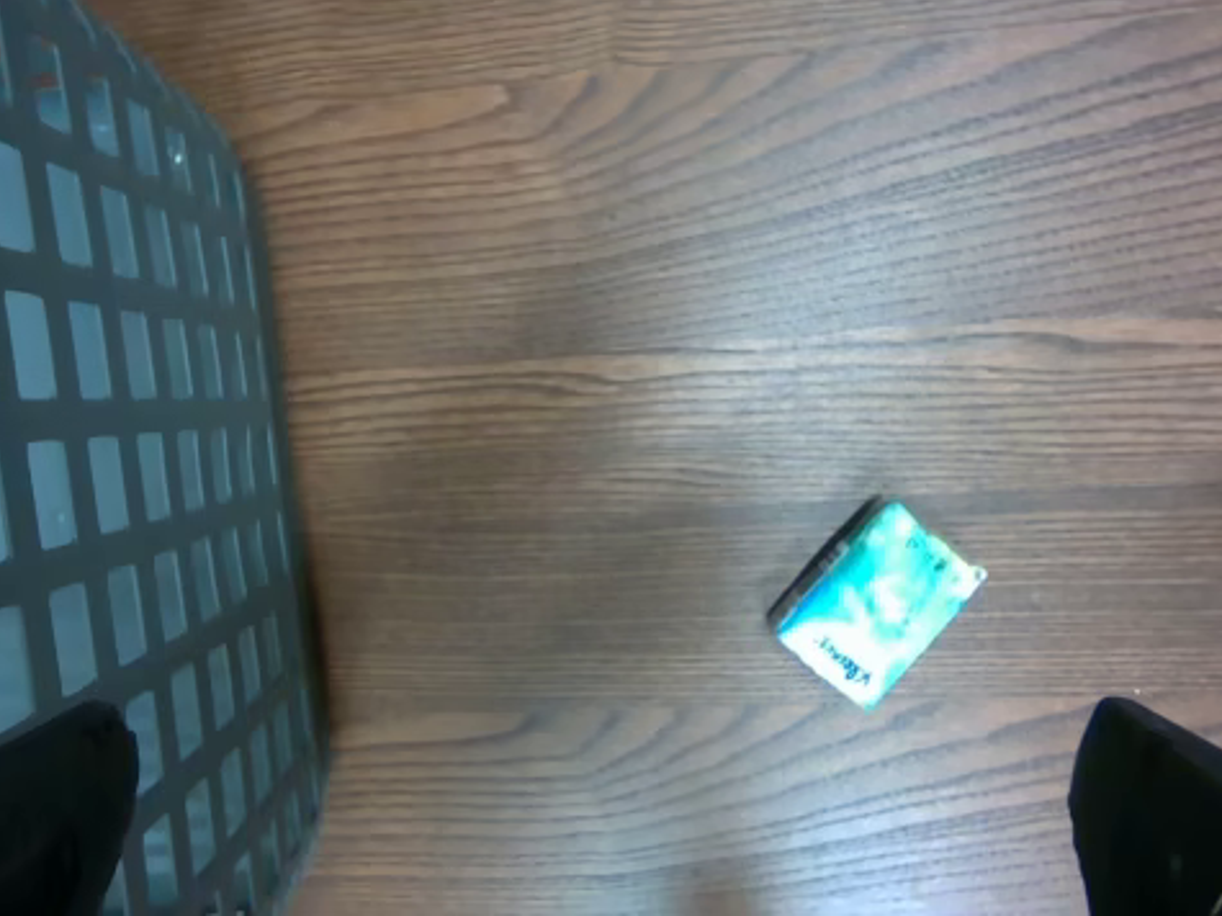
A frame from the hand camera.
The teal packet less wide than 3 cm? no
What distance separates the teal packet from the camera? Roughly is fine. about 33 cm
